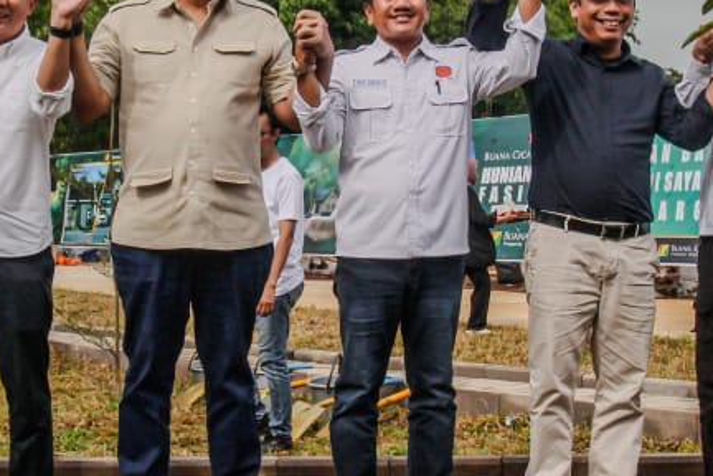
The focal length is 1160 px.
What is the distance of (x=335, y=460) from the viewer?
461cm

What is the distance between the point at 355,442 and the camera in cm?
457

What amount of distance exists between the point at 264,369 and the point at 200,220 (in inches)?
110

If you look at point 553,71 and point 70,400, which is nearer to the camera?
point 553,71

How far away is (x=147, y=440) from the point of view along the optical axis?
4.32 meters

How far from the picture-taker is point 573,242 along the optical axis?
480cm

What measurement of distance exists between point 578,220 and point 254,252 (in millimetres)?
1343

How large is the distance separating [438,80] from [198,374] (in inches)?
170

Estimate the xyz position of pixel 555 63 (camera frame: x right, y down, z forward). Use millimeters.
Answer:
(811, -722, 4929)

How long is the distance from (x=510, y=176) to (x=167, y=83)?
13.2 metres

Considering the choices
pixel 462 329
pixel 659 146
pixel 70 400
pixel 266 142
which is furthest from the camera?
pixel 659 146

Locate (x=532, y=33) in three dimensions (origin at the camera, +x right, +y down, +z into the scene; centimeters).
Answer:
(70, -82, 479)

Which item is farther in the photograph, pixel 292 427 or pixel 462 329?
pixel 462 329

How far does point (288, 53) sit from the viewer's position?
453 cm

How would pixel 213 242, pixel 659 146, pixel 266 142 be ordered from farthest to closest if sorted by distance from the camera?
pixel 659 146 → pixel 266 142 → pixel 213 242

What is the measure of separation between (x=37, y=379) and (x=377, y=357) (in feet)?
4.35

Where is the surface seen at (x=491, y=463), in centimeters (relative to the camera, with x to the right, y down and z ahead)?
(64, 110, 584)

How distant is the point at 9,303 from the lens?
14.1ft

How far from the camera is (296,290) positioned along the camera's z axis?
23.4 ft

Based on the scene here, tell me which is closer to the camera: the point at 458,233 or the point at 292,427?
the point at 458,233

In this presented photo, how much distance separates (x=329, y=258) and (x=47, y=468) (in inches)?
632

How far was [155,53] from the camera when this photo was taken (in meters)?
4.39

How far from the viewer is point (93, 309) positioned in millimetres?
13913
